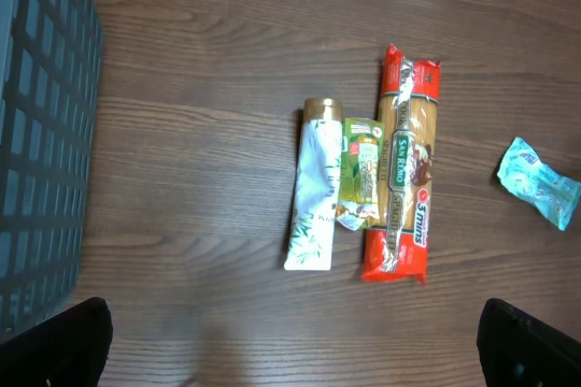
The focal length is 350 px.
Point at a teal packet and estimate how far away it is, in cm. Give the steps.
Location: (529, 178)
Endpoints: (503, 156), (574, 209)
Size in pixels = sqrt((574 - 503)^2 + (209 - 156)^2) = 89 px
Real size: about 12.9 cm
Distance = focal length * real size / size in pixels = 350 * 12.9 / 89 = 50.7 cm
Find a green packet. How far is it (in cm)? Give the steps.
Location: (357, 215)
Endpoints: (356, 229), (363, 119)
Size in pixels = sqrt((363 - 356)^2 + (229 - 119)^2) = 110 px
Real size: about 13.8 cm
Distance = focal length * real size / size in pixels = 350 * 13.8 / 110 = 43.9 cm
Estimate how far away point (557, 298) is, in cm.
52.9
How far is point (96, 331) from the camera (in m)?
0.089
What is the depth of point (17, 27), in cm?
18.4
